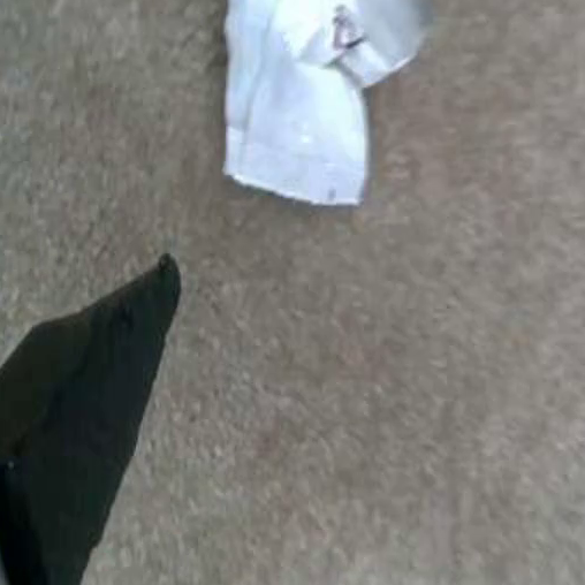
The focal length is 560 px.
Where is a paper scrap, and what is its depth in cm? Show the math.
Pixel: (308, 98)
Edges: (225, 39), (422, 28)
Size in the image = sqrt((422 - 225)^2 + (39 - 28)^2) = 197 px
True size: about 6.3 cm
Distance from the camera = focal length * true size / size in the image = 560 * 6.3 / 197 = 17.9 cm
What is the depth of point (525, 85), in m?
0.207
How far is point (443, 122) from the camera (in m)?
0.202
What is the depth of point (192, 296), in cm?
18.8
